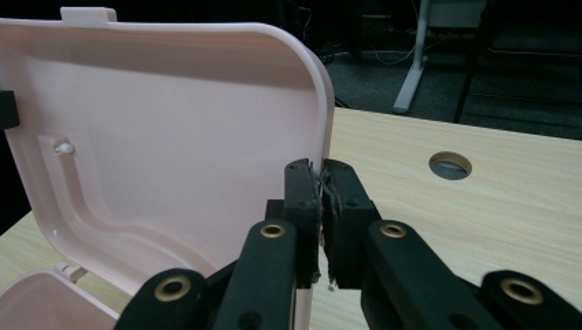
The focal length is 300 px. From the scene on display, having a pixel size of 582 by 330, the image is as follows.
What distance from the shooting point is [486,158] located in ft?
1.24

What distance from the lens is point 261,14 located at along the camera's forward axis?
4.999ft

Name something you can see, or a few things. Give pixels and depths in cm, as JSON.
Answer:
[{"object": "table", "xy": [450, 165], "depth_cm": 39.3}]

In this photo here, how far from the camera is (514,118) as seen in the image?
1264 millimetres

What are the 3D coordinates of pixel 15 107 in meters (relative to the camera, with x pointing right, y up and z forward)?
(-0.174, 0.036, 0.187)

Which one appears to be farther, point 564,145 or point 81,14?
point 564,145

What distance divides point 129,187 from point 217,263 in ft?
0.26

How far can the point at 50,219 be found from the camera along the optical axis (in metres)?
0.22

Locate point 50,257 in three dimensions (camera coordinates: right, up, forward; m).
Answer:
(-0.314, -0.122, 0.387)

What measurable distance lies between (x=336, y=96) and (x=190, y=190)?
1518 mm

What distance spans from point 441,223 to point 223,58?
29.4cm

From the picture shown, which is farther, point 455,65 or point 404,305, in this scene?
point 455,65

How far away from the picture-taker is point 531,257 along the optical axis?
287 millimetres

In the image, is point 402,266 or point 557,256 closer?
point 402,266

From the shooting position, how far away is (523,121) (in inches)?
49.07

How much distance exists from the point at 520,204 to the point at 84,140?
0.42m

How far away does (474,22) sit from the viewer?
4.449ft

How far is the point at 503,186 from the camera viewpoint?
347mm
